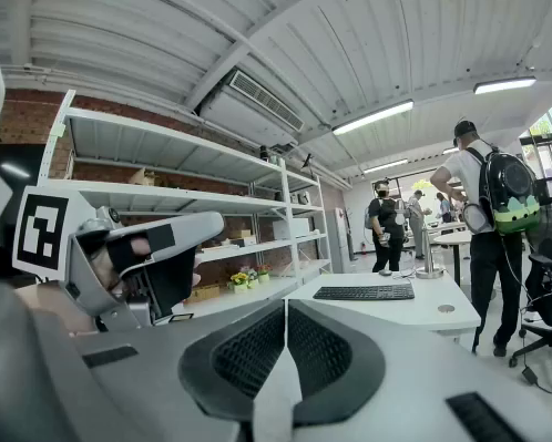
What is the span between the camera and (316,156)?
3938 mm

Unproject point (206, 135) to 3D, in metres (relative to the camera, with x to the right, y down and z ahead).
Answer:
(-0.903, -1.088, 1.950)

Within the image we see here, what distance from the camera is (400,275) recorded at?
0.783 m

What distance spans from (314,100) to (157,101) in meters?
2.002

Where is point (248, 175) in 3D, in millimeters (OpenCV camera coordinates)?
(-338, -558, 2021)

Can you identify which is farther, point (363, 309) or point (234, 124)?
point (234, 124)

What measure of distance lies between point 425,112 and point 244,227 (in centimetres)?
378.5

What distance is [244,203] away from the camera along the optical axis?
141.6 cm

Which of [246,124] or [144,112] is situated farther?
[246,124]

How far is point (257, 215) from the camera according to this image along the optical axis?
2.339 m

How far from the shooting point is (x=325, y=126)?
6.950 feet

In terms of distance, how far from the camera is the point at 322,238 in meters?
3.558

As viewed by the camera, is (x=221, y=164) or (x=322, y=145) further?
(x=322, y=145)

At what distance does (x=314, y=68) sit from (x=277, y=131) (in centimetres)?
97.6

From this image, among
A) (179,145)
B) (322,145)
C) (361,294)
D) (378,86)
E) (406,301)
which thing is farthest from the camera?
(322,145)

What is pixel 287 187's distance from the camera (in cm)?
196.4

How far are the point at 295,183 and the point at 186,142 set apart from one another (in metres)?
1.723

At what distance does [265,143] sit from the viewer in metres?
2.553

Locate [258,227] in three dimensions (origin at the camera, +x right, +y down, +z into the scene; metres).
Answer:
(-0.239, 0.094, 2.326)

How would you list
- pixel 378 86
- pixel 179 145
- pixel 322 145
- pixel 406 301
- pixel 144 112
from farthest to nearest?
pixel 322 145, pixel 378 86, pixel 144 112, pixel 179 145, pixel 406 301

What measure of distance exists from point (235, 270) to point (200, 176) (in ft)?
3.835

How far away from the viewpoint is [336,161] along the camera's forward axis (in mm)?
4317

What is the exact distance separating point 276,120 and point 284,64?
76.2cm
